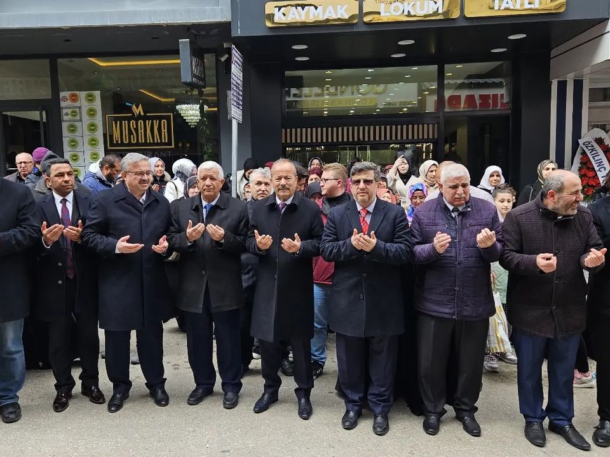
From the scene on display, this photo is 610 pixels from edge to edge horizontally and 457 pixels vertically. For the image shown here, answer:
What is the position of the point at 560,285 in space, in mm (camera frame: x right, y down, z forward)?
(1779, 396, 3696)

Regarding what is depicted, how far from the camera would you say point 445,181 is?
12.5 feet

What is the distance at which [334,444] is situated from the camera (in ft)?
12.2

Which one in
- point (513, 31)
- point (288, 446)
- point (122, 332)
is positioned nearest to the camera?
point (288, 446)

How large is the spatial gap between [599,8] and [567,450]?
618 centimetres

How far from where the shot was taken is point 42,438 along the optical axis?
3.81m

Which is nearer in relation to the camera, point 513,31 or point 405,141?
point 513,31

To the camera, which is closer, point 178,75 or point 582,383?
point 582,383

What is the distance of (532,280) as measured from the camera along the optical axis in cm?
377

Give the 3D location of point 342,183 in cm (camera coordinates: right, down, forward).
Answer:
(34, -42, 481)

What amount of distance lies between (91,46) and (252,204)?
6.66 m

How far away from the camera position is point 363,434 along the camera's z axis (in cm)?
388

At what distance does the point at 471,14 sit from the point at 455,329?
5.14m

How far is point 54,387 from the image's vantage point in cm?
465

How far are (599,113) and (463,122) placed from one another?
2.52m

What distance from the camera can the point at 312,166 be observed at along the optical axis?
23.5 feet

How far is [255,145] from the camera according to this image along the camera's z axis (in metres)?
9.61

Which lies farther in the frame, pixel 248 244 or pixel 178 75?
pixel 178 75

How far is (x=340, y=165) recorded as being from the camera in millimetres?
4854

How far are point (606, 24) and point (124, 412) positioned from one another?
7953mm

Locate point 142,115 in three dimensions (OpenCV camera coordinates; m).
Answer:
(-3.18, -2.22, 10.09)

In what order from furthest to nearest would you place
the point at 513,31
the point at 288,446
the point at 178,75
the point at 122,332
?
the point at 178,75
the point at 513,31
the point at 122,332
the point at 288,446

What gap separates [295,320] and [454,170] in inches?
65.5
